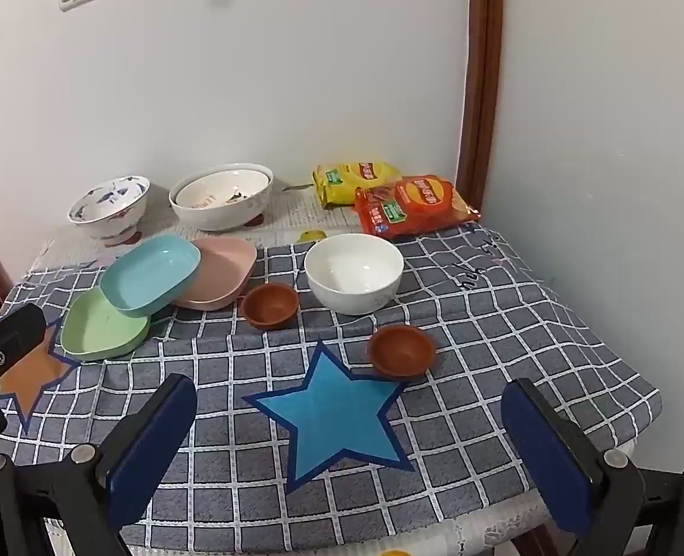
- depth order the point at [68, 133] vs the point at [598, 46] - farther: The point at [68, 133]
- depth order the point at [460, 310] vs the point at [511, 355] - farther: The point at [460, 310]
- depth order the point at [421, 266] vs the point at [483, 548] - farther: The point at [421, 266]
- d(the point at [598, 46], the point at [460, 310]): 0.46 m
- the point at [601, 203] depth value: 0.45 m
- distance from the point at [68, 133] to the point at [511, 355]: 0.90 m
